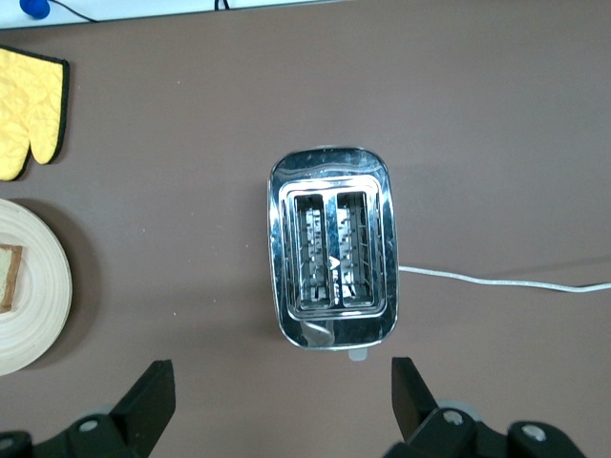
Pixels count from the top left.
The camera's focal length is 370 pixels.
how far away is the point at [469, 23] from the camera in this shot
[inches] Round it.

24in

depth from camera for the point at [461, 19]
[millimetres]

621mm

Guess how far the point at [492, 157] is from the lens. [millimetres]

619mm

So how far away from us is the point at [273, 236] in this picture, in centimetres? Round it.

45cm

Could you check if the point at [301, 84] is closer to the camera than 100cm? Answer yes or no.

yes

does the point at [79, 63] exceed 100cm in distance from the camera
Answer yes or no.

no

